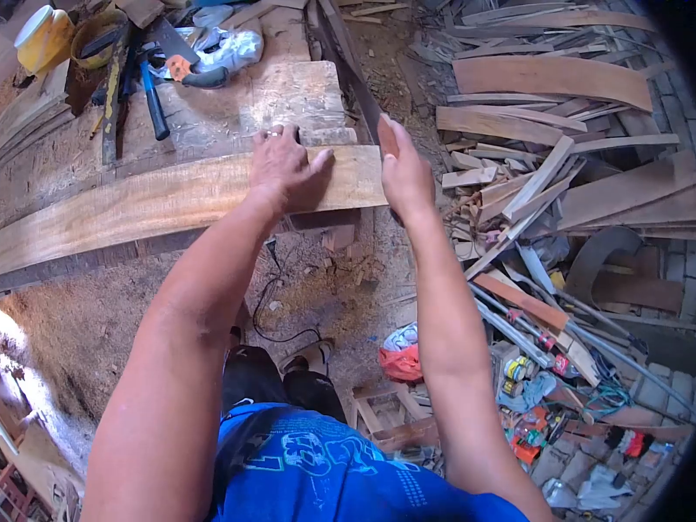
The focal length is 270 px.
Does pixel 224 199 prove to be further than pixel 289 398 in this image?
No

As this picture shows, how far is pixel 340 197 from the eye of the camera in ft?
1.476

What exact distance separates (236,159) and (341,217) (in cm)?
21.1

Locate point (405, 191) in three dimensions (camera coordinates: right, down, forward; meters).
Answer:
(0.080, -0.094, 0.354)

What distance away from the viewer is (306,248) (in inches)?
46.57

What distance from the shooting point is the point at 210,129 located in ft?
1.292

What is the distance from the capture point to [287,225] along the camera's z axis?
1.479 feet

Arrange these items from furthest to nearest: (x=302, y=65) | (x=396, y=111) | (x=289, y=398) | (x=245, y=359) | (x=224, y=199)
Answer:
1. (x=396, y=111)
2. (x=245, y=359)
3. (x=289, y=398)
4. (x=302, y=65)
5. (x=224, y=199)

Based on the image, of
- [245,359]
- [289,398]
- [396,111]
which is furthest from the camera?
[396,111]

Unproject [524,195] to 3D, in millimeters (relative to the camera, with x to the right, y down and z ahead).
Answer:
(913, -332, 1124)

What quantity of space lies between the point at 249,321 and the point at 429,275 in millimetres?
1062

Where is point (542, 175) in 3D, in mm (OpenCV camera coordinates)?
(1061, -453, 1105)

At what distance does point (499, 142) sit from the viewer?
1220 mm

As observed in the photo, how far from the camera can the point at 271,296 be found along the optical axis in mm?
1200

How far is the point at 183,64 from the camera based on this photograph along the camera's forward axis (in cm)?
32.3

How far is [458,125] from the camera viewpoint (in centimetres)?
120.3

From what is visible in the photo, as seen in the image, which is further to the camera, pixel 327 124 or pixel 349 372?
pixel 349 372

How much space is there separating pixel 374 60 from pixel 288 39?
103.0cm

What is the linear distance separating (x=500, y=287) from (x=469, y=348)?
108.2cm

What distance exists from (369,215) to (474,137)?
2.607 feet

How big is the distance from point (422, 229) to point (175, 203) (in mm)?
380

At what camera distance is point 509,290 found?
1138mm

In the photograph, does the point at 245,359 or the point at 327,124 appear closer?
the point at 327,124
